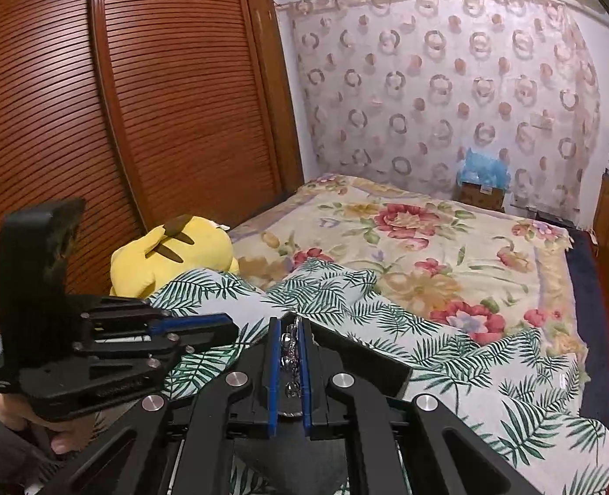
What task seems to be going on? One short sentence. The gripper seems to be holding a shiny metallic item over a dark open container on the bed.
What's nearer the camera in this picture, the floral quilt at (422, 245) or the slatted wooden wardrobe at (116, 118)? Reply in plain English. That's the slatted wooden wardrobe.
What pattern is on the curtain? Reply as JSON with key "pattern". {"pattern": "rings and dots"}
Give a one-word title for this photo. Bedroom
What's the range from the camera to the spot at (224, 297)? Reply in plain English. That's 363 mm.
